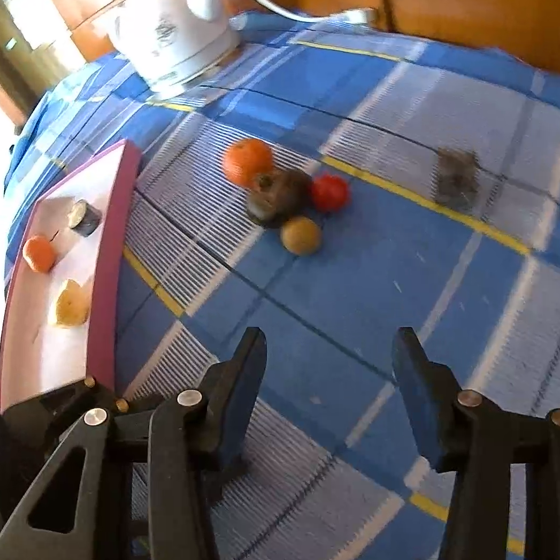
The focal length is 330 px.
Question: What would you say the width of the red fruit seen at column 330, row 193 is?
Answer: 2.5 cm.

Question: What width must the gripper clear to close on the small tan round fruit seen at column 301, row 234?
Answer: 2.5 cm.

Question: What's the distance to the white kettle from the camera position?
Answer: 30.7 cm.

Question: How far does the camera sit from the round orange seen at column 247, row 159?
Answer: 22.8 cm.

